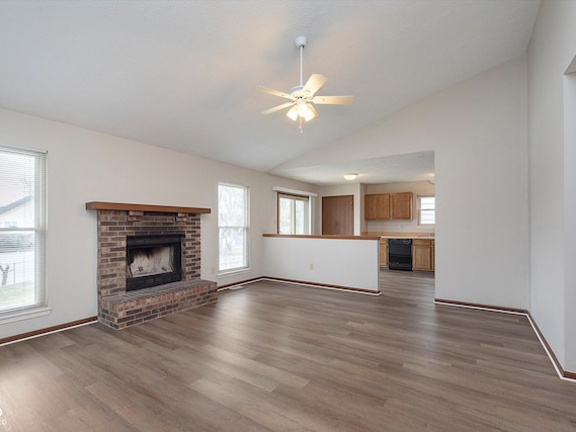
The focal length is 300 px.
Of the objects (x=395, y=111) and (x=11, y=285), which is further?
(x=395, y=111)

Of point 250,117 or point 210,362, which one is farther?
point 250,117

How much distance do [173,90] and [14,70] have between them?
132 centimetres

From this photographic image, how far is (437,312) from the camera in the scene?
4.03m

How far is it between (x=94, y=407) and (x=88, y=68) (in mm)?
2768

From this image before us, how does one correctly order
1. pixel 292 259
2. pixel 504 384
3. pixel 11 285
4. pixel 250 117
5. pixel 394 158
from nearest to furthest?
pixel 504 384 → pixel 11 285 → pixel 250 117 → pixel 394 158 → pixel 292 259

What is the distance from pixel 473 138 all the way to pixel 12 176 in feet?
18.3

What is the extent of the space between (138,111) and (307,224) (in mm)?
5486

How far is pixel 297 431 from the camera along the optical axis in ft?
5.74

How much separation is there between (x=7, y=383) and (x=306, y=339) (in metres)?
2.43

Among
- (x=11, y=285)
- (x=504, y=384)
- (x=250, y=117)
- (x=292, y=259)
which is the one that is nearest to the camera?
(x=504, y=384)

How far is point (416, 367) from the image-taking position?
2494mm

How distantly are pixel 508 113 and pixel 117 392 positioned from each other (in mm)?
5185

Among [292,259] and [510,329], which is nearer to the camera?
[510,329]

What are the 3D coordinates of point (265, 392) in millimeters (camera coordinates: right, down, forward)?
(-157, 1247, 2151)

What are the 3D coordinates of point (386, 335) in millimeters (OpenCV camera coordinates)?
(1035, 1258, 3199)

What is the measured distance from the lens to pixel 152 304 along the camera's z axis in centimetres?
376

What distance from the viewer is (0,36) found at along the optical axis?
2301mm

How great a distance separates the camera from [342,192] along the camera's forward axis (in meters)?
8.33

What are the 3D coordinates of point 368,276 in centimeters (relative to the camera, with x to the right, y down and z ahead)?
(136, 102, 511)

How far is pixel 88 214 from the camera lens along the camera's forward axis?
3684mm

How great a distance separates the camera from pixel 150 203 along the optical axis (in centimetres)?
434

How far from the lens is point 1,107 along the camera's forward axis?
2992 mm
